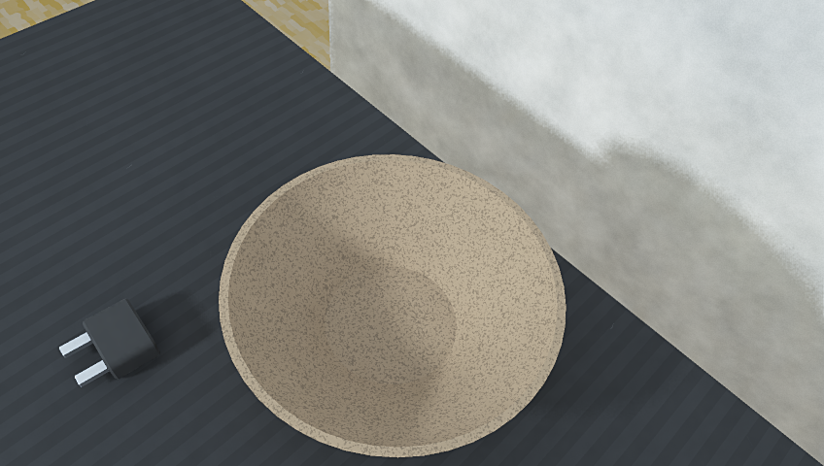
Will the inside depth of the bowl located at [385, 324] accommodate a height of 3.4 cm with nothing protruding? Yes
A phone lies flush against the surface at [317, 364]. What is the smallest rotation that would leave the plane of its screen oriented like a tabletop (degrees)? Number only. 39
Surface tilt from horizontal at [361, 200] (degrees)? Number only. 43
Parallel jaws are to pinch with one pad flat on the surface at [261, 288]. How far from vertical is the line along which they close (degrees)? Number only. 44
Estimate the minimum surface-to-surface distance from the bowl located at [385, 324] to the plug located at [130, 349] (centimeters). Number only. 5.8
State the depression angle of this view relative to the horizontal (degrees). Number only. 55
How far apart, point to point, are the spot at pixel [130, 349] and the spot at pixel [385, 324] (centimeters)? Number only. 14.8
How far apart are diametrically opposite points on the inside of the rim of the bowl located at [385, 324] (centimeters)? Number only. 18.4
